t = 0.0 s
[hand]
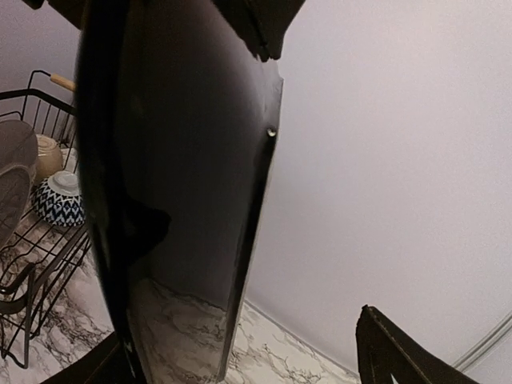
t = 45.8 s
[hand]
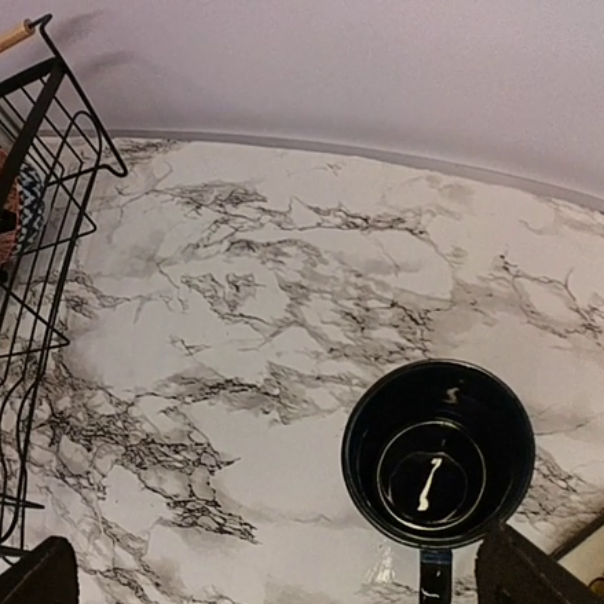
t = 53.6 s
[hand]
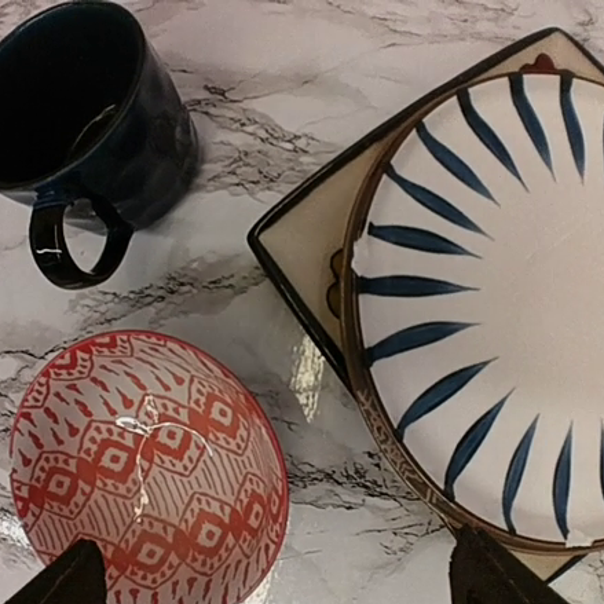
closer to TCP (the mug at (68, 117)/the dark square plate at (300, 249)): The dark square plate.
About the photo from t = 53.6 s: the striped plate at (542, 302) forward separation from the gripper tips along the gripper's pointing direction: 4 inches.
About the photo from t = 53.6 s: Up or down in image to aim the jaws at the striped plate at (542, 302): Up.
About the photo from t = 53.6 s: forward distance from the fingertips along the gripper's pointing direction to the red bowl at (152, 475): 4 inches.
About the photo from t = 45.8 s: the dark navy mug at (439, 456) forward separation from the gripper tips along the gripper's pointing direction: 6 inches.
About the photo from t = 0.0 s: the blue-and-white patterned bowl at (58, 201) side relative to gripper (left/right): Left.
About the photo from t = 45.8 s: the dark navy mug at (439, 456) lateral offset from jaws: Right 4 inches.
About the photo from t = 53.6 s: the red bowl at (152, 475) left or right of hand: Left.
